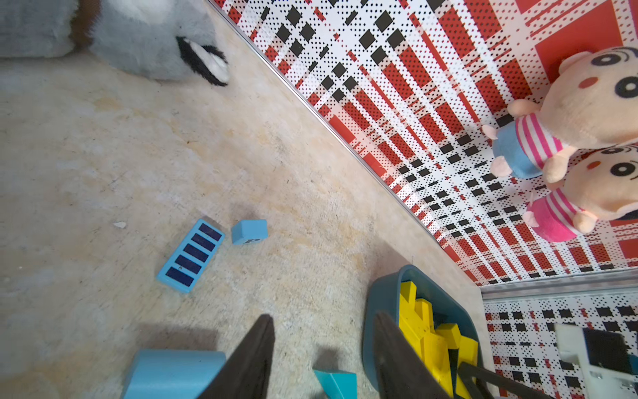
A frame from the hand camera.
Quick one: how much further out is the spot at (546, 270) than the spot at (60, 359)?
About 18.6 in.

